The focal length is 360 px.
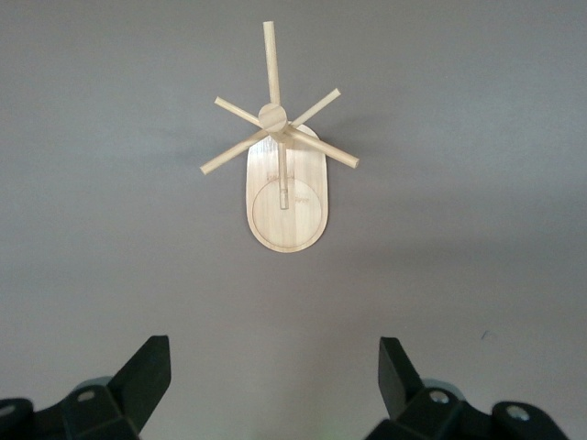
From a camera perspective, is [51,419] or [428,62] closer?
[51,419]

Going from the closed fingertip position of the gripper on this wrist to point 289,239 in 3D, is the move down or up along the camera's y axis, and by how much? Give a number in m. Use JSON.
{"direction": "up", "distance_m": 0.035}

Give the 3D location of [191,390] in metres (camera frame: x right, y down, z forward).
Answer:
(-0.199, 0.315, 0.669)

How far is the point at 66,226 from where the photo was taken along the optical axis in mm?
621

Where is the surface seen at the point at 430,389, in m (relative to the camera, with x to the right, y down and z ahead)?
(0.042, 0.052, 0.110)

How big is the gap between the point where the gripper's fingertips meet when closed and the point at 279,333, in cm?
50.4

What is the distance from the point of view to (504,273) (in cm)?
62.6

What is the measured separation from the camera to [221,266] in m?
0.630

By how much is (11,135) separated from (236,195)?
39.3cm

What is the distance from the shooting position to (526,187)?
602 millimetres

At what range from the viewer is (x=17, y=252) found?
0.629 m

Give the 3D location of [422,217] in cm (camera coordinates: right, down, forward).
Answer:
(21.7, -1.1, 61.2)

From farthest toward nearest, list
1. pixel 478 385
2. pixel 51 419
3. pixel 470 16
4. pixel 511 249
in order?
1. pixel 478 385
2. pixel 511 249
3. pixel 470 16
4. pixel 51 419

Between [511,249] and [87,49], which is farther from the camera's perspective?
[511,249]

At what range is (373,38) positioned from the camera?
1.861 ft

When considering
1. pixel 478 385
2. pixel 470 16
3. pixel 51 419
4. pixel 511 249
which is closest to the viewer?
pixel 51 419

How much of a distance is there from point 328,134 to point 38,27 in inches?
19.59

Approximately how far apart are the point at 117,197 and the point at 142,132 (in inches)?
4.75

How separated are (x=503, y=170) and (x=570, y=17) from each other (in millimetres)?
251

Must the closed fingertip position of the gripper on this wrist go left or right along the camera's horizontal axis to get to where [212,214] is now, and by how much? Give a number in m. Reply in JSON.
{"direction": "left", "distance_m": 0.135}

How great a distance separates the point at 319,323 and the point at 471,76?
1.611 feet

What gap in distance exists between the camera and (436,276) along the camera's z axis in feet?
2.061

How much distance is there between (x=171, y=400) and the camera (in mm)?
673

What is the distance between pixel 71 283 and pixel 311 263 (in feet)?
1.424

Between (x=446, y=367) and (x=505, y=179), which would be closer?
(x=505, y=179)

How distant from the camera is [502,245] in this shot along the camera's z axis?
0.618m

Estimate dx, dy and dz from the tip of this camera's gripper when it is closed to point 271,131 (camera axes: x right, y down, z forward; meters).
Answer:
(-0.012, -0.143, 0.147)
